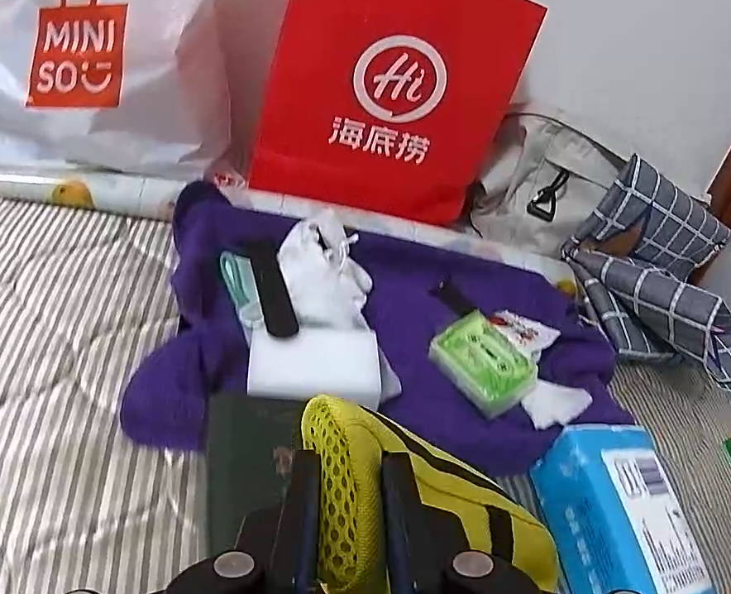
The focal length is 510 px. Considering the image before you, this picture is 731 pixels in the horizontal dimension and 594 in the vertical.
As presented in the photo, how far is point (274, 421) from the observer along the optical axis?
0.237 meters

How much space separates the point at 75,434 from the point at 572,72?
64.9cm

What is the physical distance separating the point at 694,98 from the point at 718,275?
30.2 cm

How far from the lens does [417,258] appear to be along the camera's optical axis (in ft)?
1.518

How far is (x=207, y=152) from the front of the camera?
0.451 meters

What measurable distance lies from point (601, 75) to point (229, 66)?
0.462 metres

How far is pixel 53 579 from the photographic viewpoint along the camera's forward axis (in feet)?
0.621

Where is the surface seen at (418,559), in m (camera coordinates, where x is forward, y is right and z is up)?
(0.080, 0.010, -0.045)

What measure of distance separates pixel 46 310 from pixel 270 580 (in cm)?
32.7

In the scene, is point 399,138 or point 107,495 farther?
point 399,138

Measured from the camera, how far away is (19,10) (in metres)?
0.302

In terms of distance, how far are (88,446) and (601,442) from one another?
0.324 meters

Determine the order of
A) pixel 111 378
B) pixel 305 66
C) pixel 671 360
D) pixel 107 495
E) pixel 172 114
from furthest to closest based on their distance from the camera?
pixel 671 360 > pixel 305 66 > pixel 172 114 > pixel 111 378 > pixel 107 495

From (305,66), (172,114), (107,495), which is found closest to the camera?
(107,495)

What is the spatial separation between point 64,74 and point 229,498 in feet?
1.154

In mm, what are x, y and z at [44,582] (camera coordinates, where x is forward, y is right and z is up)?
(186, -160, -139)

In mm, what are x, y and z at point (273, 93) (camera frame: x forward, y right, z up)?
(434, -82, 187)

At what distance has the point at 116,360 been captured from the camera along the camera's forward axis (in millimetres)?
306

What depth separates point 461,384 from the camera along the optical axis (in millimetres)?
363

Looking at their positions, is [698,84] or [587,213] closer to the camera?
[587,213]

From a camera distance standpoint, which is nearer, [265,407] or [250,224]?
[265,407]

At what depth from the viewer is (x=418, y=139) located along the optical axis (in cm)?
47.8

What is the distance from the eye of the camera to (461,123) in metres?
0.472
